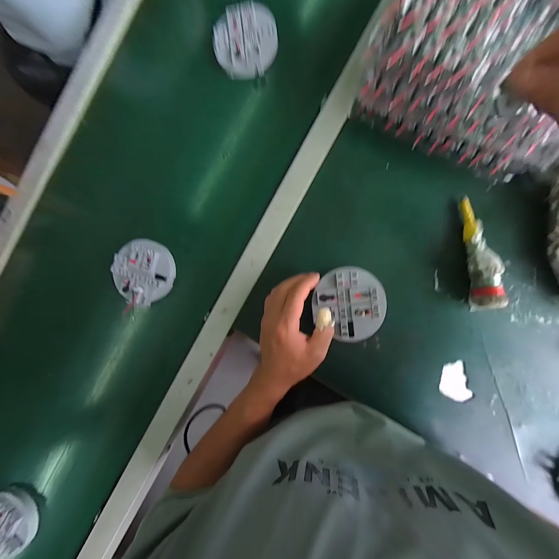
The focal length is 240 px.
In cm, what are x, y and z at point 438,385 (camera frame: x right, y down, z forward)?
(22.7, 15.2, 33.6)

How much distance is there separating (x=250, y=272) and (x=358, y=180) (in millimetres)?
223

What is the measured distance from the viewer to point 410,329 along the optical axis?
35.3 centimetres

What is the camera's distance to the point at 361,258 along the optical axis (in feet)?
1.274

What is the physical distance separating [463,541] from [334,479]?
0.097m

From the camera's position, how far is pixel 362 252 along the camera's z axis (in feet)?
1.273

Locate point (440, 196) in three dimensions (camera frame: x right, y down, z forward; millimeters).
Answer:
(232, -119, 338)

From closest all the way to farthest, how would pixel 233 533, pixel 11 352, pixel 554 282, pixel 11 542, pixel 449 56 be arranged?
1. pixel 233 533
2. pixel 449 56
3. pixel 554 282
4. pixel 11 542
5. pixel 11 352

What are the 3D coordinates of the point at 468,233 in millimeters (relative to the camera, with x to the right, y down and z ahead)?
(261, -63, 324)

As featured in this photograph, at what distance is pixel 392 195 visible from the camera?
0.362 meters

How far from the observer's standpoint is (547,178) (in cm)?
31.2

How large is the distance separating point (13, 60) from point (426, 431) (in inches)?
46.63

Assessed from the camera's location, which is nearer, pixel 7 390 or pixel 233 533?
pixel 233 533

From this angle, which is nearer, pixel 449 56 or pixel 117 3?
pixel 449 56

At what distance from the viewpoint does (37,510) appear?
0.408 metres

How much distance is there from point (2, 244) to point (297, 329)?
58.5 centimetres

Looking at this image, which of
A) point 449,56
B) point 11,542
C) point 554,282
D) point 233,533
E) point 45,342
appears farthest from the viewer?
point 45,342

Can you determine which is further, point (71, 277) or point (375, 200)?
point (71, 277)

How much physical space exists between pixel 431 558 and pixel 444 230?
34.1cm

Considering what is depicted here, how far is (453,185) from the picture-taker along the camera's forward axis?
13.03 inches

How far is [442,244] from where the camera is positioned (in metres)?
0.337

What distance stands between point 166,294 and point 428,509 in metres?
0.408

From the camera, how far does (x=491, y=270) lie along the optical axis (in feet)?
0.983
